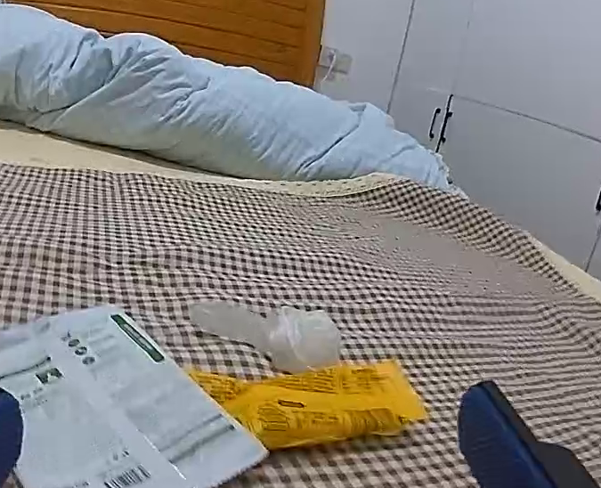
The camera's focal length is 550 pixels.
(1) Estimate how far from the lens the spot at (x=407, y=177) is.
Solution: Roughly 108.4 cm.
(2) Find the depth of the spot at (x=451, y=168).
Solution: Roughly 205.2 cm.
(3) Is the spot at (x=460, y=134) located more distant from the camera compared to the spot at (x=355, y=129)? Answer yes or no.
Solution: Yes.
